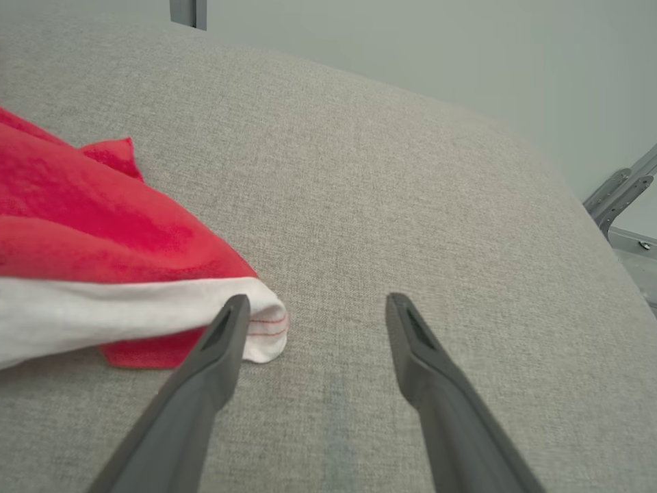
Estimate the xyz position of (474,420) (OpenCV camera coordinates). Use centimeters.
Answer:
(2.8, 3.3, 6.3)

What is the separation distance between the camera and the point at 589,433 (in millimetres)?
150

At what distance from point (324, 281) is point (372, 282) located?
0.025 m

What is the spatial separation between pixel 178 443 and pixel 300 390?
0.231 feet

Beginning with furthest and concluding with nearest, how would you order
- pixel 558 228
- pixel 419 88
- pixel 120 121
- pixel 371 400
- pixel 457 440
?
pixel 419 88 > pixel 558 228 > pixel 120 121 > pixel 371 400 > pixel 457 440

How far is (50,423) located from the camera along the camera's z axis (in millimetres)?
94

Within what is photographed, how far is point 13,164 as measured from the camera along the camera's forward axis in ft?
0.324

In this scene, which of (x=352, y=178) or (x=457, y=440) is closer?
(x=457, y=440)

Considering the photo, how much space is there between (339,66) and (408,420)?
68.0 cm

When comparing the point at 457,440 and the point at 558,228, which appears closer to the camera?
the point at 457,440

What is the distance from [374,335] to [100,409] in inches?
4.14

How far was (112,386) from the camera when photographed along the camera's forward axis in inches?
4.11

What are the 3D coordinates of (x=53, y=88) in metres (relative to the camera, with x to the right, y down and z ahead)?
(-0.157, -0.090, 0.188)

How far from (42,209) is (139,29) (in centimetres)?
26.0

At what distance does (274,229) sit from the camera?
168mm

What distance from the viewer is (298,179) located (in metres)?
0.198

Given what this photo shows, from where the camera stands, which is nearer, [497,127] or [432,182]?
[432,182]

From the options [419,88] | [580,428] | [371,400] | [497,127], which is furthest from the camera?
[419,88]

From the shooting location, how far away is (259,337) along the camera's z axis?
0.411ft

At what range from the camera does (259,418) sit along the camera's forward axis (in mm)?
113

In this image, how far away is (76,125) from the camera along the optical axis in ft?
0.569

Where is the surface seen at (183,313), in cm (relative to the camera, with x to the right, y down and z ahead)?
(-4.3, 2.0, 9.7)

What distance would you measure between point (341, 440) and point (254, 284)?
0.210 ft
